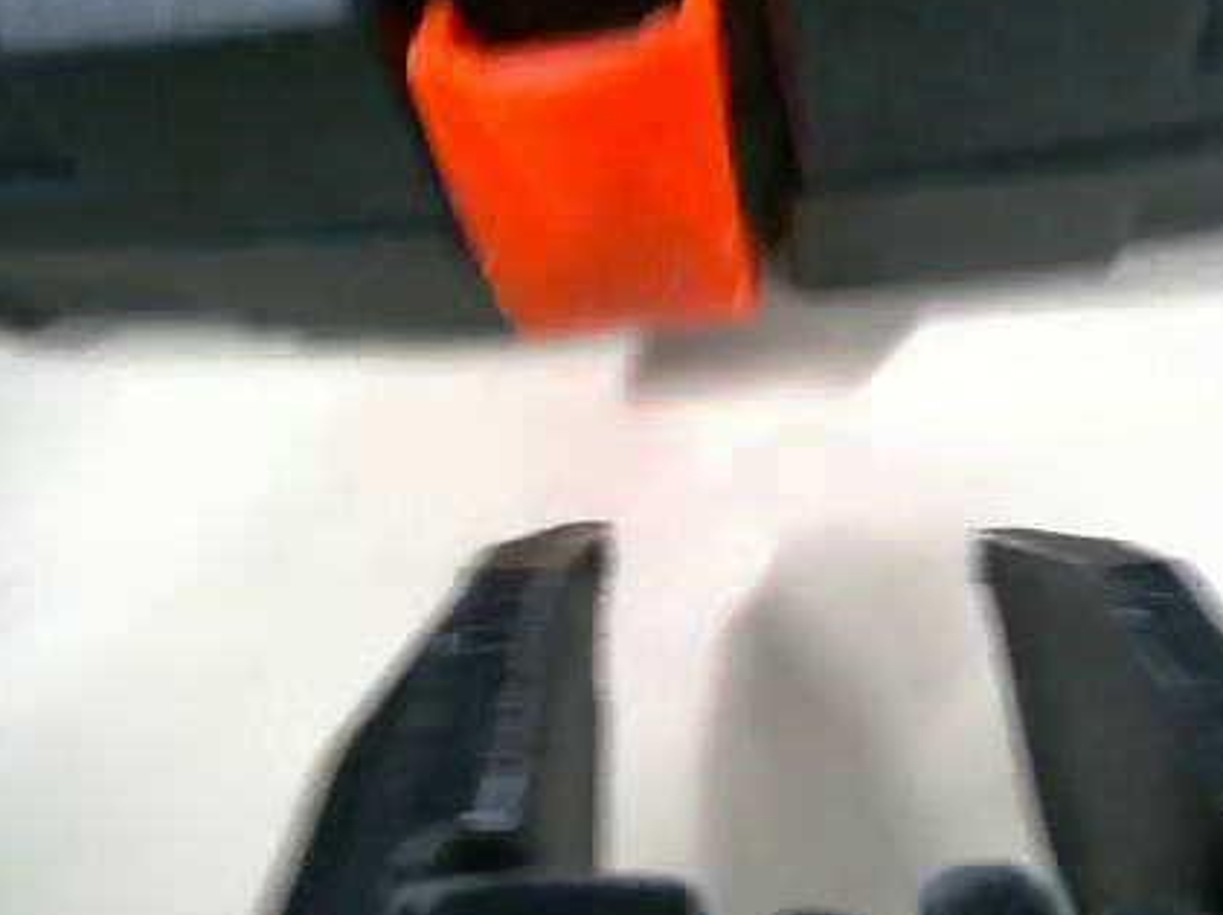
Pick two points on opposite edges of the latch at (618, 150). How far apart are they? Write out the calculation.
Real size: about 2.7 cm
Opposite edges: (438, 176), (732, 135)
Apparent size = sqrt((732 - 438)^2 + (176 - 135)^2) = 297 px
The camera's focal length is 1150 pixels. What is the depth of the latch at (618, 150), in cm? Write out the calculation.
Distance = focal length * real size / apparent size = 1150 * 2.7 / 297 = 10.5 cm
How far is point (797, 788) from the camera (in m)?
0.116
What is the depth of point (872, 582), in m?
0.123
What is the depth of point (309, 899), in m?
0.062
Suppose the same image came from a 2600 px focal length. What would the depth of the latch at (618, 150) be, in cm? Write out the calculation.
Distance = focal length * real size / apparent size = 2600 * 2.7 / 297 = 23.6 cm
